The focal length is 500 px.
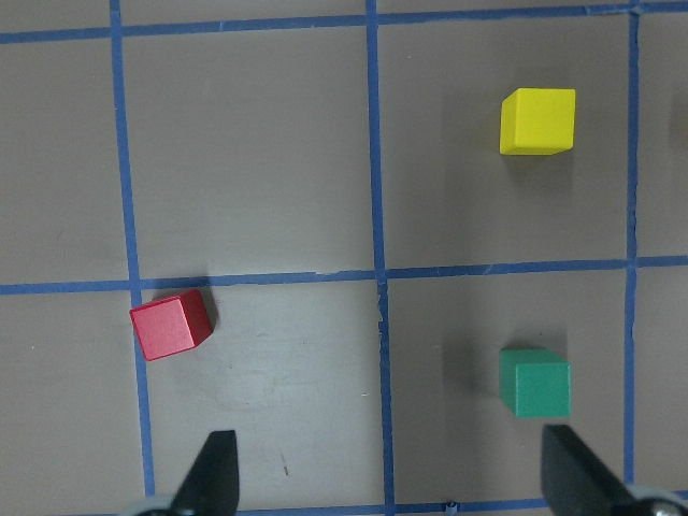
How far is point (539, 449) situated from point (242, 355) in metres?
0.31

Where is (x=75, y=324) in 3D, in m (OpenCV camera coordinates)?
(-0.267, 0.063, 0.490)

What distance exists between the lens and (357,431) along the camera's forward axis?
0.50 metres

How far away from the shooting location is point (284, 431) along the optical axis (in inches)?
19.56

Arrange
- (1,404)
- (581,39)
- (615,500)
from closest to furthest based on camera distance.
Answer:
(615,500), (581,39), (1,404)

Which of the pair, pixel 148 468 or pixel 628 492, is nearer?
pixel 628 492

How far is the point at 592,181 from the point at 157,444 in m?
0.50

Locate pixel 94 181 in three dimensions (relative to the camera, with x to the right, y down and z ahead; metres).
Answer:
(-0.242, -0.076, 0.477)

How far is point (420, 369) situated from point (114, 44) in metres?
0.42

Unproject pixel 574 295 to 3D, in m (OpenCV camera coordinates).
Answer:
(0.220, 0.034, 0.482)

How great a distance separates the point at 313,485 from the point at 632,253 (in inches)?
15.23

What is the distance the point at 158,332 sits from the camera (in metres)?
0.44

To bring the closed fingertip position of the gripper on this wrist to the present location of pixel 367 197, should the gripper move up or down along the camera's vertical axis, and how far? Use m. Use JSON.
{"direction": "up", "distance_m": 0.117}

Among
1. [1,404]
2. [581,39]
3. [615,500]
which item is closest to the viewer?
[615,500]

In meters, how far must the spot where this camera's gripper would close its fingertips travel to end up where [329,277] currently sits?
0.33

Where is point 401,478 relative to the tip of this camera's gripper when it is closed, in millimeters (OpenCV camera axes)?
(42, 162, 339)

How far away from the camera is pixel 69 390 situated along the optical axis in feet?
1.63

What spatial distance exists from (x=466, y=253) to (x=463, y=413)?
0.16 m

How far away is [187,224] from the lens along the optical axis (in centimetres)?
48.1

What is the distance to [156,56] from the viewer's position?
1.531 feet

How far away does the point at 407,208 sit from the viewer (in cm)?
47.7

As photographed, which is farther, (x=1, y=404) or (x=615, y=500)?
(x=1, y=404)

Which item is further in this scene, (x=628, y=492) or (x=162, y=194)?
(x=162, y=194)

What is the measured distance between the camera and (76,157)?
1.560ft

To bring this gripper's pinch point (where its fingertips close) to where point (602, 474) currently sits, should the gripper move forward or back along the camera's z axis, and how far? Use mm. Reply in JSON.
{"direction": "back", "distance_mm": 45}

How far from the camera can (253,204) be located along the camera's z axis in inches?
18.82

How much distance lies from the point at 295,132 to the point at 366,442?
0.31 meters
